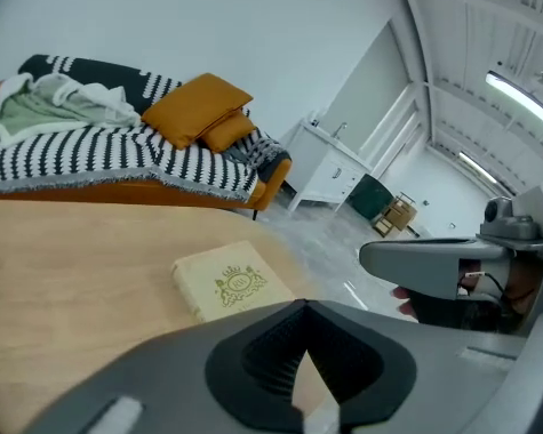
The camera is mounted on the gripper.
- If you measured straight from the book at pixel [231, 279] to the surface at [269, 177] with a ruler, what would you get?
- 78.2 cm.
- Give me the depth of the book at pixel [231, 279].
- 28.2 cm.
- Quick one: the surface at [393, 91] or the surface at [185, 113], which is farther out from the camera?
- The surface at [393, 91].
